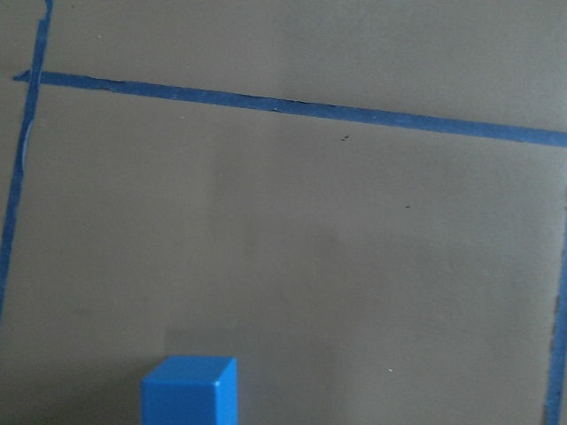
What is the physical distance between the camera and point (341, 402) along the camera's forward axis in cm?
28.6

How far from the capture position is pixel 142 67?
309mm

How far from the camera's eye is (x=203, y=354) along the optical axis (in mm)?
296

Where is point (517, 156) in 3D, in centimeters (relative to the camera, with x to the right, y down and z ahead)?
(16.1, -3.8, 28.2)

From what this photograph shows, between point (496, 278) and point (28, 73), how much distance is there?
379 mm

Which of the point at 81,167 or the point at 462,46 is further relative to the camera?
the point at 81,167

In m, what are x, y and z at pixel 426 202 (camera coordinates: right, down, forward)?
(0.099, -0.006, 0.286)

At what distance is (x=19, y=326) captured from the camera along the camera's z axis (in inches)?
12.21

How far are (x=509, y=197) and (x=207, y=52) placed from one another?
9.42 inches

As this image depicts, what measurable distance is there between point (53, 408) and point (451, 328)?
11.66 inches

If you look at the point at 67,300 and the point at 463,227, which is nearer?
the point at 463,227

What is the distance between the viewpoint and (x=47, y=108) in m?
0.32

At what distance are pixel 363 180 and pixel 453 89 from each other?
0.291ft

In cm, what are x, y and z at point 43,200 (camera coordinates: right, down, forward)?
(-18.4, -0.8, 31.3)

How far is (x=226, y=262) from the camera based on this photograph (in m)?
0.30

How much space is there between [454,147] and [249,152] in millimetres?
145

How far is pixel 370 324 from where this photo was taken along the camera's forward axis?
0.29 meters

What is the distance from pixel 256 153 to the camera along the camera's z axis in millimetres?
299

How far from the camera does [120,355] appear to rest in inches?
11.89

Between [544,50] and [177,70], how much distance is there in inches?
10.29
